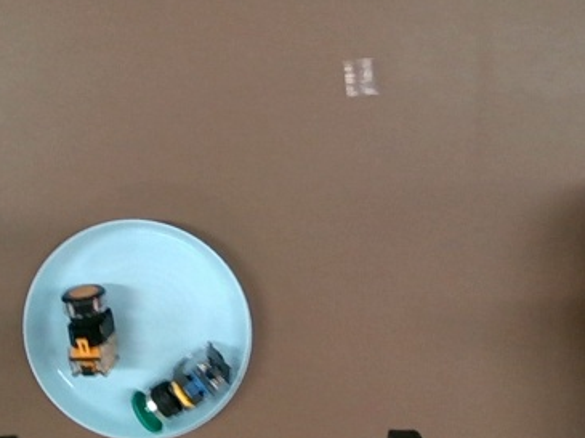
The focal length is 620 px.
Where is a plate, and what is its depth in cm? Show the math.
Position in the image: (175, 300)
Endpoints: (24, 331), (250, 331)
Span in pixels = 250 − 24 = 226 px
Physical span ≈ 18.2 cm
Distance = focal length × physical span ÷ span in pixels = 620 × 18.2 ÷ 226 = 49.9 cm
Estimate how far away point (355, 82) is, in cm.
48.6
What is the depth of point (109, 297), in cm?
51.4
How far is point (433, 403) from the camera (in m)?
0.517
